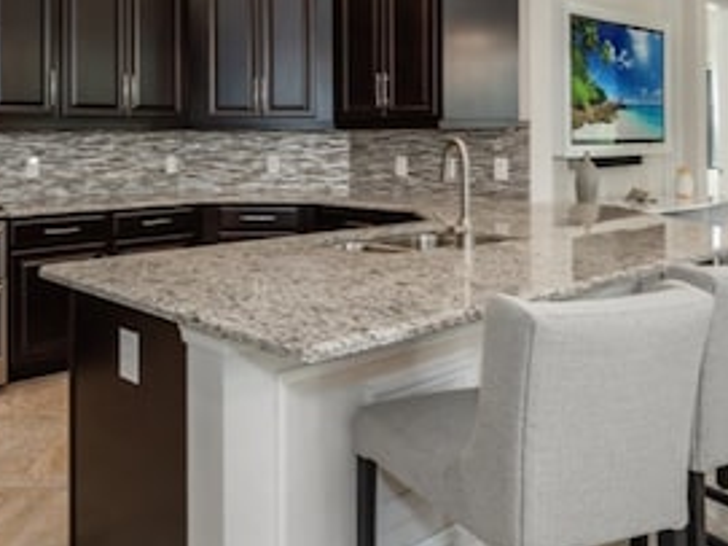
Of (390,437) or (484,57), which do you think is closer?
(390,437)

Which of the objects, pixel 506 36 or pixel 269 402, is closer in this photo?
pixel 269 402

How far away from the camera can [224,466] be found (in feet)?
5.74

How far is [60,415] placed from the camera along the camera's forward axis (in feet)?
12.0

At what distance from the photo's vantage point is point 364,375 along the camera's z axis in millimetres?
2070

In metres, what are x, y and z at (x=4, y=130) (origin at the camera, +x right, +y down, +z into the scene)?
(-2.04, -0.79, 4.25)

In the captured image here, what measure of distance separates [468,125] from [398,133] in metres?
0.89

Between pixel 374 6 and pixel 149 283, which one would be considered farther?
pixel 374 6

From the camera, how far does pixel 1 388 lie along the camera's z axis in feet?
13.0

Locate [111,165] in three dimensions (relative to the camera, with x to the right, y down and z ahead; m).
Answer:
(-1.62, -0.68, 4.94)

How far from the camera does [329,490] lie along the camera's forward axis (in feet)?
6.62

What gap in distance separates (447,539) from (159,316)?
45.4 inches

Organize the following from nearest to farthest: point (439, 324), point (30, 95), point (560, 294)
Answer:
point (439, 324) < point (560, 294) < point (30, 95)

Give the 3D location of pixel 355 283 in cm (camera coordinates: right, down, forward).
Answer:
(-3, 2, 202)

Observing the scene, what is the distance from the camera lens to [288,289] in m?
1.92

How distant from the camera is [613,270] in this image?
91.9 inches

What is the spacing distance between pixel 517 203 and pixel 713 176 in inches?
151

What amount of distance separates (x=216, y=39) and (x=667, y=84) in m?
3.75

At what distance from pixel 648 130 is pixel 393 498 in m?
4.95

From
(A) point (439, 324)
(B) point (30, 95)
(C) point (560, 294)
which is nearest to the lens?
(A) point (439, 324)

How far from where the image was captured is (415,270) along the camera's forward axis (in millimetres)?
2225

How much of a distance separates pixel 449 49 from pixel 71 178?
7.82 feet

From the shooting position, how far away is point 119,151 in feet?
16.3
